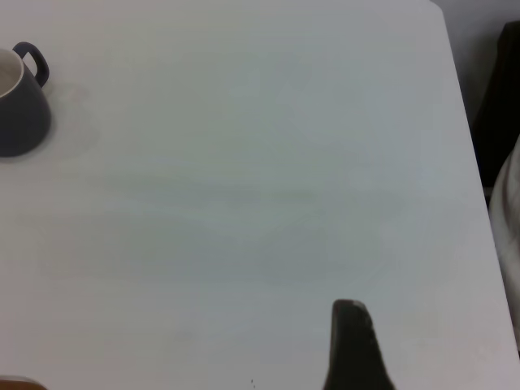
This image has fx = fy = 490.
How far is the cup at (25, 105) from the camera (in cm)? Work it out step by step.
Physical size ≈ 12.2 cm
Opposite edges: (25, 42), (25, 153)
Size in pixels = 153 − 42 = 111 px
Distance = focal length × physical size ÷ size in pixels = 490 × 12.2 ÷ 111 = 53.9 cm
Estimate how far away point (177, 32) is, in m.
0.627
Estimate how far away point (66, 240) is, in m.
0.490
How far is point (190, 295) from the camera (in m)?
0.466
